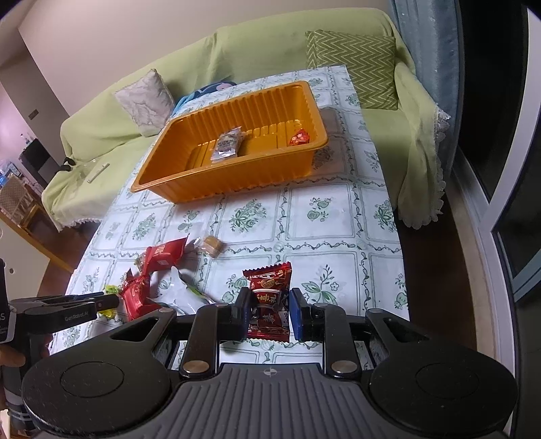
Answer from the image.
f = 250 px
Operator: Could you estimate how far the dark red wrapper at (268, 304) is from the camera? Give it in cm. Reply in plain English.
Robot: Looks like 13.2 cm.
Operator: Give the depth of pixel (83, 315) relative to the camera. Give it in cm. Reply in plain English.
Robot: That's 19.6 cm.
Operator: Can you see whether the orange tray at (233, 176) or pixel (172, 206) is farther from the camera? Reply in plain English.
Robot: Pixel (172, 206) is deeper.
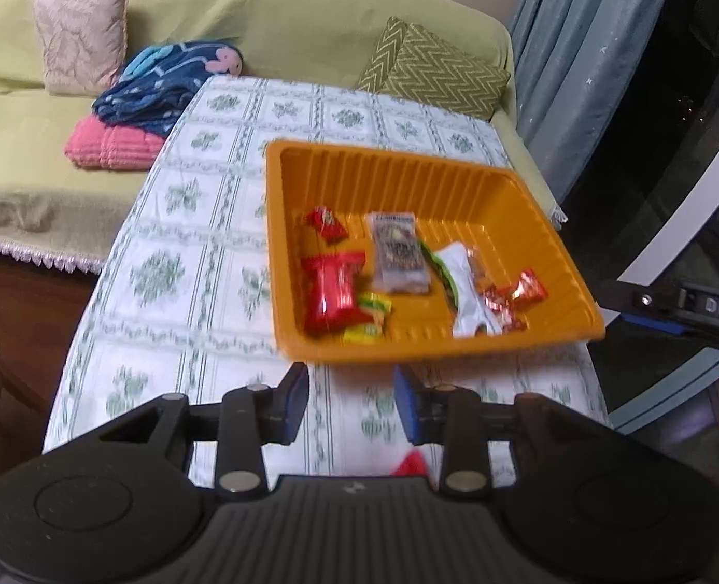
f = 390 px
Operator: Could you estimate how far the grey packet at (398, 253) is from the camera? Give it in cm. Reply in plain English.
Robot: Looks like 33.1 cm.
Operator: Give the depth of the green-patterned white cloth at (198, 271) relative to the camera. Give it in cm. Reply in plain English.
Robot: That's 29.4 cm.
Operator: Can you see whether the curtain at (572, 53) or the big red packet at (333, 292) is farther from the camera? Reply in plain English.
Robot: The curtain is deeper.
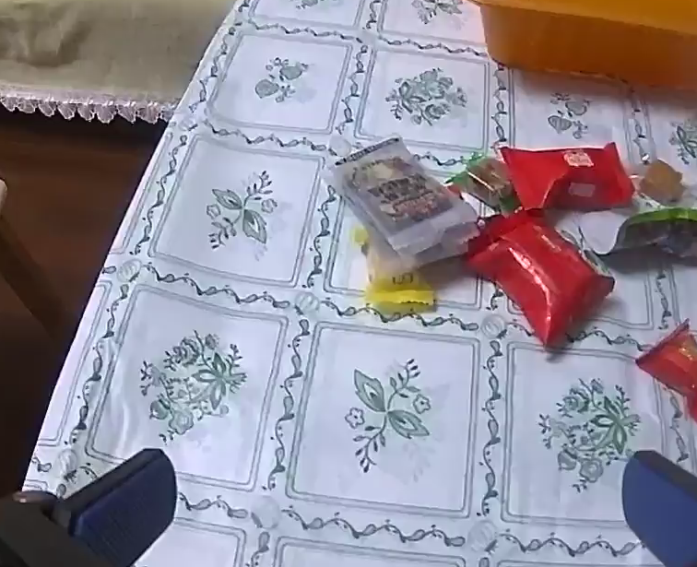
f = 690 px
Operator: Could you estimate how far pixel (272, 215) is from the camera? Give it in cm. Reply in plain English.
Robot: Looks like 35.3 cm.
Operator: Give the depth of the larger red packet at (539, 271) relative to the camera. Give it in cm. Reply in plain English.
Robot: That's 30.1 cm.
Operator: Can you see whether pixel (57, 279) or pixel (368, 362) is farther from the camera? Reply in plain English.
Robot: Pixel (57, 279) is deeper.
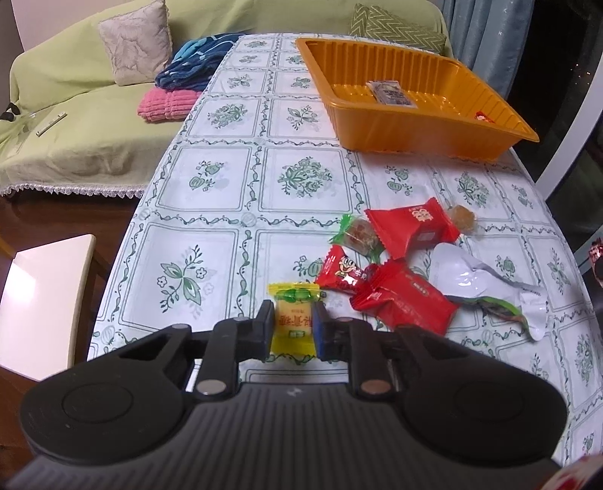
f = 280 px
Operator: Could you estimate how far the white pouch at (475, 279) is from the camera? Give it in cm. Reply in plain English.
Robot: Looks like 16.7 cm.
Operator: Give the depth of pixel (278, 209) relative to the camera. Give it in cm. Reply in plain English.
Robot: That's 22.1 cm.
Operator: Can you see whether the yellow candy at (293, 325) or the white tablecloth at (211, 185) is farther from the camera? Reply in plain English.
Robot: The white tablecloth is deeper.
